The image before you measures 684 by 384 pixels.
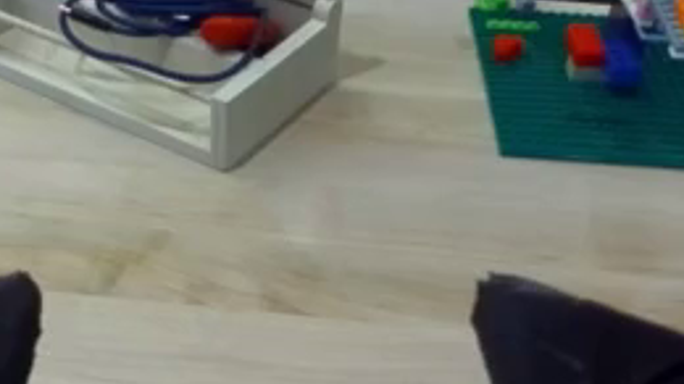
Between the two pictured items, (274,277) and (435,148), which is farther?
(435,148)

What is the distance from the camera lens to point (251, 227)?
1.448 feet

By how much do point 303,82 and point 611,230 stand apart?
6.78 inches

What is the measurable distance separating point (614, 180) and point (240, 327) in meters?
0.22

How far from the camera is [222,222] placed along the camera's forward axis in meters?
0.44

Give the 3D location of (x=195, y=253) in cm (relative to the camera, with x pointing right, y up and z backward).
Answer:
(-6.5, -2.8, -42.2)

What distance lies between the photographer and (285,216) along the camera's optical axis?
44.9cm

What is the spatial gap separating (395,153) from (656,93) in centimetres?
16.9

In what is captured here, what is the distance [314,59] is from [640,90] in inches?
7.58

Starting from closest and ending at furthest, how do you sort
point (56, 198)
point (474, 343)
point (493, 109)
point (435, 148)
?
1. point (474, 343)
2. point (56, 198)
3. point (435, 148)
4. point (493, 109)

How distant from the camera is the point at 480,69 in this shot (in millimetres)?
576

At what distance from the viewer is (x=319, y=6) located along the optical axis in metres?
0.52

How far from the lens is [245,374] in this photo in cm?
37.0

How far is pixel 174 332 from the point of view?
1.258 ft

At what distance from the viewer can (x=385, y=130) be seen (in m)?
0.52

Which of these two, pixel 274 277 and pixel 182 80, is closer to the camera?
pixel 274 277

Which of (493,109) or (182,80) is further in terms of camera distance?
(493,109)

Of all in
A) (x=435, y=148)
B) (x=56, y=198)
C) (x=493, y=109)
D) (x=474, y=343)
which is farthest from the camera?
(x=493, y=109)

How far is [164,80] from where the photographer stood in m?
0.50

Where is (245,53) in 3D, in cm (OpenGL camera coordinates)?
(-4.9, 6.9, -48.1)

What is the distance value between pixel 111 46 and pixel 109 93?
2.5cm

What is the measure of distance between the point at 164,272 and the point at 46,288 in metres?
0.05

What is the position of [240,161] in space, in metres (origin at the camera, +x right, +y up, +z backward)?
(-0.051, 0.015, -0.480)
